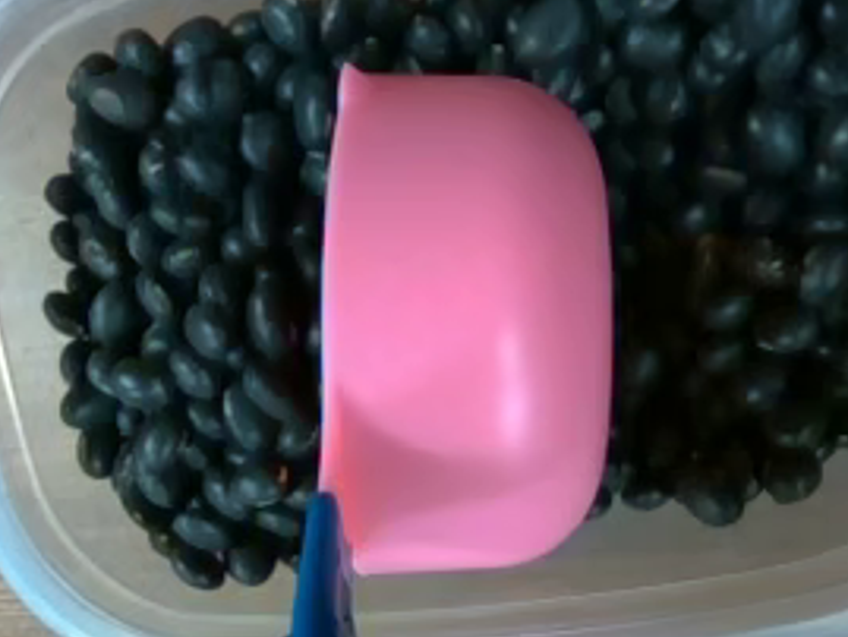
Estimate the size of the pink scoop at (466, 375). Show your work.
Actual span ≈ 6.7 cm
Endpoints: (464, 570), (471, 78)
Span in the image = √((471 − 464)² + (570 − 78)²) = 492 px
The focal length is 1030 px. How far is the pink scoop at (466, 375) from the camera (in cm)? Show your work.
Distance from the camera = focal length × actual span / span in the image = 1030 × 6.7 / 492 = 14.0 cm
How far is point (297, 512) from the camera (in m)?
0.172
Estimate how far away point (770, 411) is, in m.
0.155
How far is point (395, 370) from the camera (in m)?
0.131
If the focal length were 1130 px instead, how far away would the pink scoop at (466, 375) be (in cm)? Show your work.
Distance from the camera = focal length × actual span / span in the image = 1130 × 6.7 / 492 = 15.4 cm
